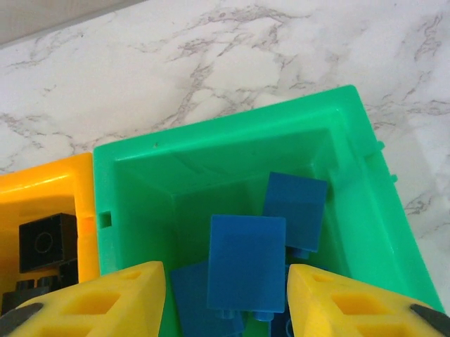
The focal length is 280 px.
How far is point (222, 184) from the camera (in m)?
0.189
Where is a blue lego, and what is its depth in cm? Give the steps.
Pixel: (247, 250)
Endpoints: (245, 310), (249, 216)
Apparent span = sqrt((249 - 245)^2 + (310 - 216)^2) = 94 px
Real span: about 3.8 cm
Distance from the camera = focal length * real span / apparent span = 280 * 3.8 / 94 = 11.3 cm
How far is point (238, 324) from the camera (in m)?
0.138
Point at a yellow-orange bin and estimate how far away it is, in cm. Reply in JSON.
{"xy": [55, 187], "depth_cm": 13.7}
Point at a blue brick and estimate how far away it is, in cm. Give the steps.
Pixel: (294, 198)
Endpoints: (288, 245), (298, 177)
Apparent span = sqrt((298 - 288)^2 + (245 - 177)^2) = 69 px
Real span: about 3.7 cm
Distance from the camera = focal length * real span / apparent span = 280 * 3.7 / 69 = 15.0 cm
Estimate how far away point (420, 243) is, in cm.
16.5
